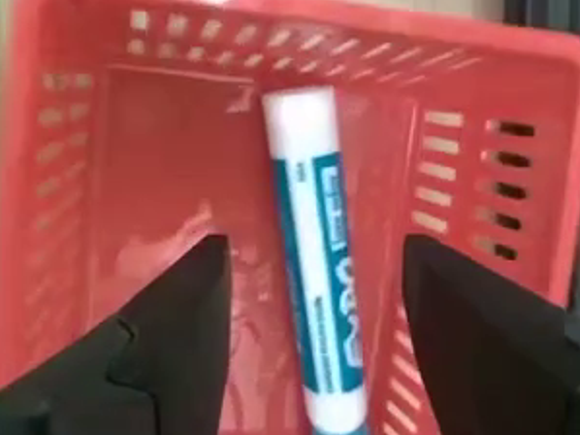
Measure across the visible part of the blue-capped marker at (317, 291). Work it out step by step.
Real size ≈ 1.6 cm
Opposite edges: (290, 295), (353, 288)
Size in the image = √((353 − 290)² + (295 − 288)²) = 63 px
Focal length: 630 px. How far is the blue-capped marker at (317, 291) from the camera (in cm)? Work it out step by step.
Distance from the camera = focal length × real size / size in the image = 630 × 1.6 / 63 = 16.0 cm
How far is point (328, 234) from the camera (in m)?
0.155
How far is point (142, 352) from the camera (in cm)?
6.6
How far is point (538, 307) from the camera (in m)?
0.076
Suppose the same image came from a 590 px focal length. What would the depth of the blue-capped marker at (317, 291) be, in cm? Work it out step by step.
Distance from the camera = focal length × real size / size in the image = 590 × 1.6 / 63 = 15.0 cm
